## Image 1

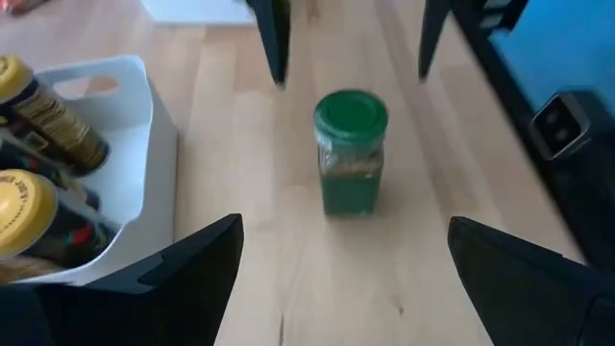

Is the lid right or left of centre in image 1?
Left

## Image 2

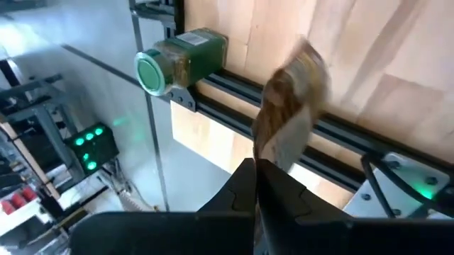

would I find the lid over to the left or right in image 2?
Left

